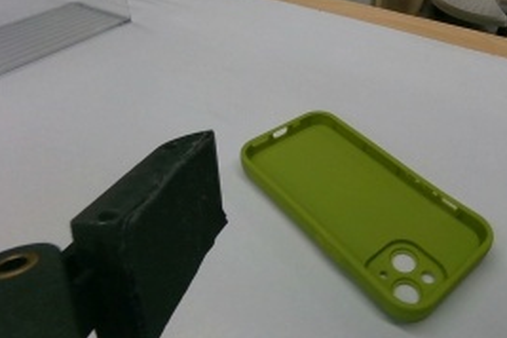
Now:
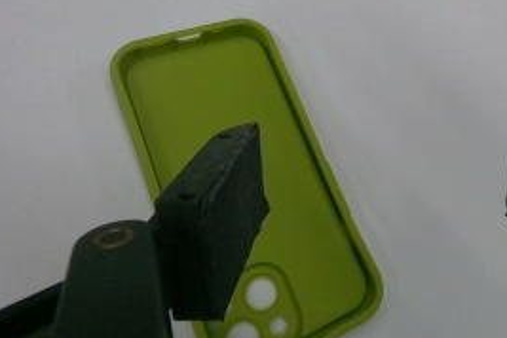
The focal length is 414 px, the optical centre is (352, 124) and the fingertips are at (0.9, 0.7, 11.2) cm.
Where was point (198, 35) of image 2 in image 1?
[285, 129]
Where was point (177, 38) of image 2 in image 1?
[273, 134]
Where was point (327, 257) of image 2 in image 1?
[439, 225]
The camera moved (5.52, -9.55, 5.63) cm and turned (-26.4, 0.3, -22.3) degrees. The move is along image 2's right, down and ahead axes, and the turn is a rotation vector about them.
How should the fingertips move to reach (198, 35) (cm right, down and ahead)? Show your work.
Same point in image 1: (285, 129)
Lens distortion: small
With the camera's turn undone = (285, 129) rotated by (26.4, -0.3, 22.3) degrees = (318, -102)
Parallax in y = -102 − 35 = -137 px
Pixels from centre = -102 − 124 = -226 px
Depth = (focal length × move down − pixels from centre × move ahead) ÷ parallax = (414 × (-9.55) − (-226) × 5.63) ÷ (-137) = (-3953.7 − (-1272.38)) ÷ (-137) = -2681.32 ÷ (-137) = 19.6 cm
Right of the camera = (x − centre x) × depth ÷ focal length = (198 − 352) × 19.6 ÷ 414 = -7.3 cm
Down from the camera = (y − centre y) × depth ÷ focal length = (35 − 124) × 19.6 ÷ 414 = -4.2 cm
Offset = (right, down, depth) − fingertips = (-7.3, -4.2, 19.6) − (0.9, 0.7, 11.2) = (-8.2, -4.9, 8.4) cm
Between the fingers? no
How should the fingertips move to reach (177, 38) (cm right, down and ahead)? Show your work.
Same point in image 1: (273, 134)
Lens distortion: small
With the camera's turn undone = (273, 134) rotated by (26.4, -0.3, 22.3) degrees = (304, -101)
Parallax in y = -101 − 38 = -139 px
Pixels from centre = -101 − 124 = -225 px
Depth = (focal length × move down − pixels from centre × move ahead) ÷ parallax = (414 × (-9.55) − (-225) × 5.63) ÷ (-139) = (-3953.7 − (-1266.75)) ÷ (-139) = -2686.95 ÷ (-139) = 19.3 cm
Right of the camera = (x − centre x) × depth ÷ focal length = (177 − 352) × 19.3 ÷ 414 = -8.2 cm
Down from the camera = (y − centre y) × depth ÷ focal length = (38 − 124) × 19.3 ÷ 414 = -4.0 cm
Offset = (right, down, depth) − fingertips = (-8.2, -4.0, 19.3) − (0.9, 0.7, 11.2) = (-9.1, -4.7, 8.1) cm
Between the fingers? no
